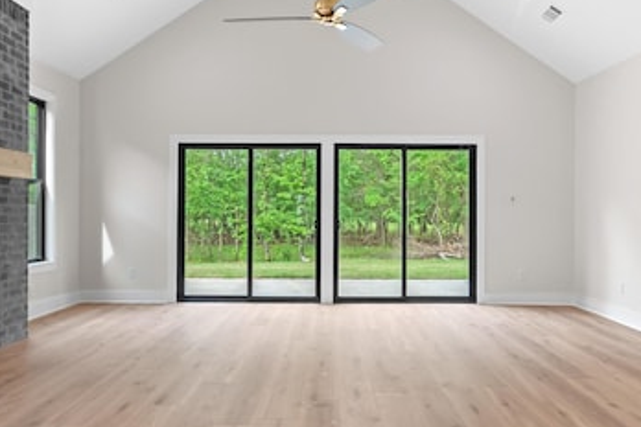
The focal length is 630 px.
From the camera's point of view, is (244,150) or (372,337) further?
(244,150)

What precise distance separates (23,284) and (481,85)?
5318mm

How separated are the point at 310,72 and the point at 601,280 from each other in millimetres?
4006

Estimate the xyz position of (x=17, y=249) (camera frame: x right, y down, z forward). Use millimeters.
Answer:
(-2493, 298, 5267)

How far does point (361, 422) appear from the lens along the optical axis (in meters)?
3.16

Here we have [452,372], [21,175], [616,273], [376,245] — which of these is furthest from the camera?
[376,245]

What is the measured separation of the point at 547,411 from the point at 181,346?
2857 mm

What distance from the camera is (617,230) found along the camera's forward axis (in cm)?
637

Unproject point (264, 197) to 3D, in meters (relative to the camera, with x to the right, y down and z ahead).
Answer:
(-0.66, -0.18, 7.57)

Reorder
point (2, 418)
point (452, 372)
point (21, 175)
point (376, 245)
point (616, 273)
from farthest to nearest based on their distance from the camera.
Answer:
point (376, 245) > point (616, 273) > point (21, 175) > point (452, 372) > point (2, 418)

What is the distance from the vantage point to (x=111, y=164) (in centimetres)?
746

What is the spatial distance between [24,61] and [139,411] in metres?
3.43

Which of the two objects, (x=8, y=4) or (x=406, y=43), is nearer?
(x=8, y=4)

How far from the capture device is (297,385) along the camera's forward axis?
12.7 ft

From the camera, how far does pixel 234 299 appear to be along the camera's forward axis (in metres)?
7.56

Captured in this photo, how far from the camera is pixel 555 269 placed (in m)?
7.43

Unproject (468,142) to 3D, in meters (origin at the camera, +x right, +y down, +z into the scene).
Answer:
(1.76, -0.84, 7.47)

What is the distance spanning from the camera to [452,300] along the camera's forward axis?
24.7ft

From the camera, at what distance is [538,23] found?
6.63m

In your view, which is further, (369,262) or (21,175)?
(369,262)

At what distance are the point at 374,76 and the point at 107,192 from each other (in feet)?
11.2

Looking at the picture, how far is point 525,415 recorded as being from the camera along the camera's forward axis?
10.7ft

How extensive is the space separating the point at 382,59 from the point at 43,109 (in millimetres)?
3818
